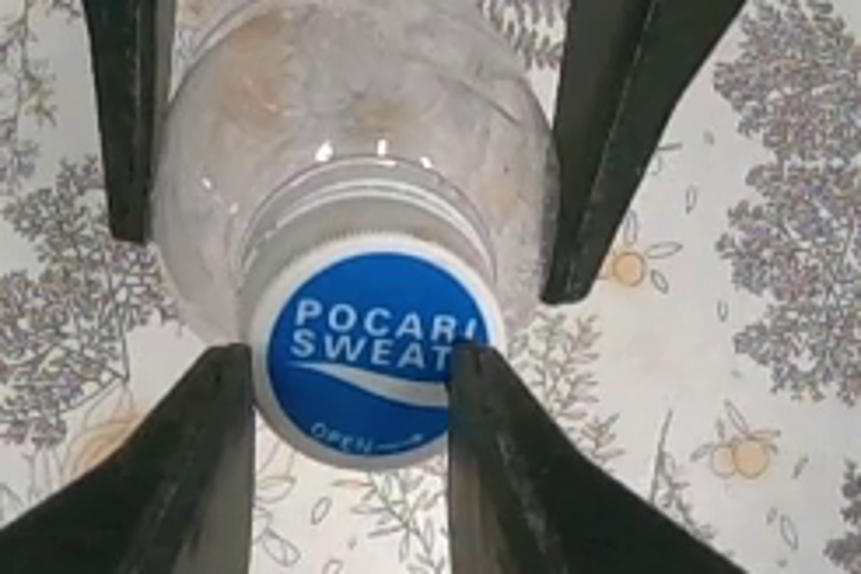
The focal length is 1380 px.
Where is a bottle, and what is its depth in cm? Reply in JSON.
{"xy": [351, 176], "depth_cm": 16.6}
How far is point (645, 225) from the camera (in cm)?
39.0
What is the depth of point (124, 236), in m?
0.200
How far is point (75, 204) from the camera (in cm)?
38.0
